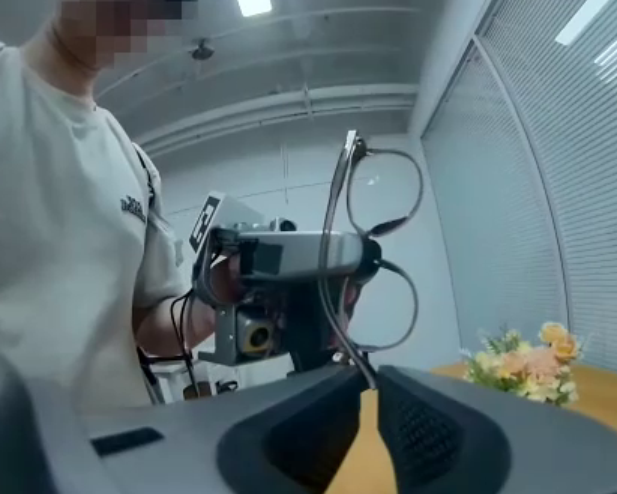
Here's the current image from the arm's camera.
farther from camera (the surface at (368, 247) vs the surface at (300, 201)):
The surface at (300, 201)
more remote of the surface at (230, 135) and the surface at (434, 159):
The surface at (230, 135)
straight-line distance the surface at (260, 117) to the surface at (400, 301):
2.06 metres
